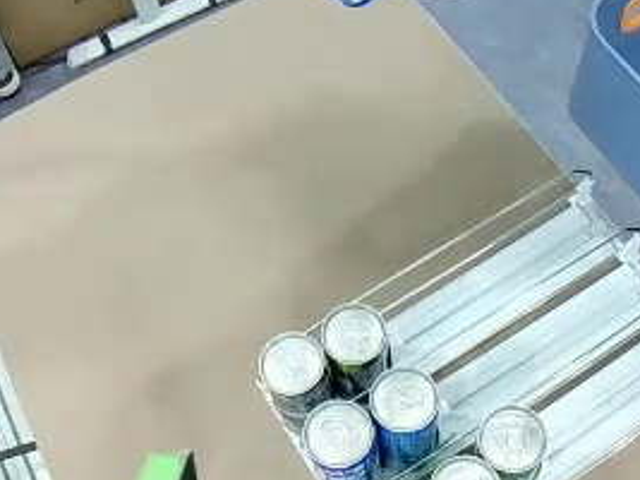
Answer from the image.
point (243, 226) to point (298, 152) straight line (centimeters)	10
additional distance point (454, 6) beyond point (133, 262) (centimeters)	129
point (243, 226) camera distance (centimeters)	87
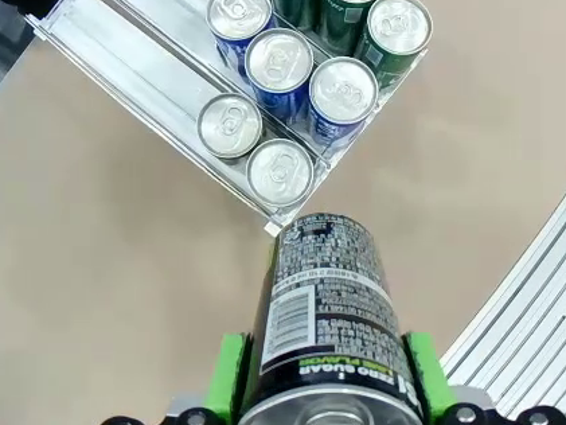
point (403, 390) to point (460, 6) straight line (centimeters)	49
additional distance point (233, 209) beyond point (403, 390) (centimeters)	38
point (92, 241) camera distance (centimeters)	50
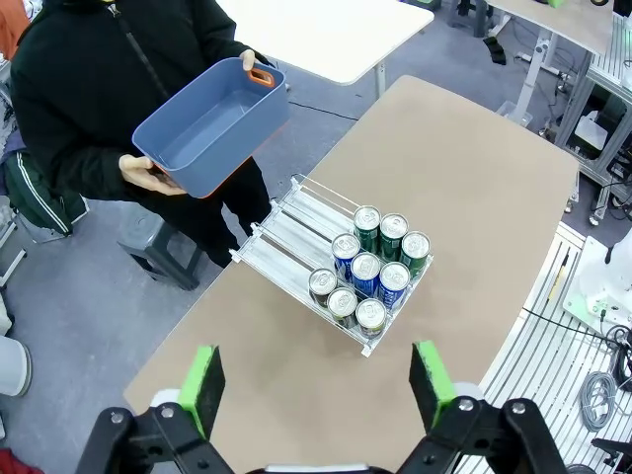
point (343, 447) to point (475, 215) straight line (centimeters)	58
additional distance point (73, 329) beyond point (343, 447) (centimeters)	116
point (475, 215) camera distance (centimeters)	77
